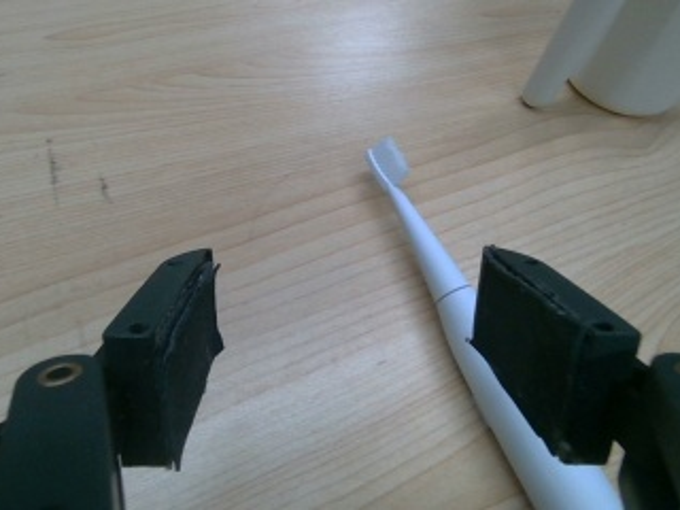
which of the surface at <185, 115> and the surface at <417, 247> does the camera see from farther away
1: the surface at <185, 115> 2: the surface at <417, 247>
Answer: 1
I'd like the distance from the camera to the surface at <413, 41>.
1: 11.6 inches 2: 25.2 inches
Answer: 1
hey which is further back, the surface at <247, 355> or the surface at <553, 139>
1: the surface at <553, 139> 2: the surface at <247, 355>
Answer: 1
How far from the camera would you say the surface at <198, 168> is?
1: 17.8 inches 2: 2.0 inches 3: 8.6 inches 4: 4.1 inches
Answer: 3
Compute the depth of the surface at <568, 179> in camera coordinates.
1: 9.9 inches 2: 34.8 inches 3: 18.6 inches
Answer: 1
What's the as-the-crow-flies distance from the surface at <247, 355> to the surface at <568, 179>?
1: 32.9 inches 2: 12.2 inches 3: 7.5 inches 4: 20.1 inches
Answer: 3
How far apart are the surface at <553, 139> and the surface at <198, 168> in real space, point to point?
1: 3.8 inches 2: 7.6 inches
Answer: 2
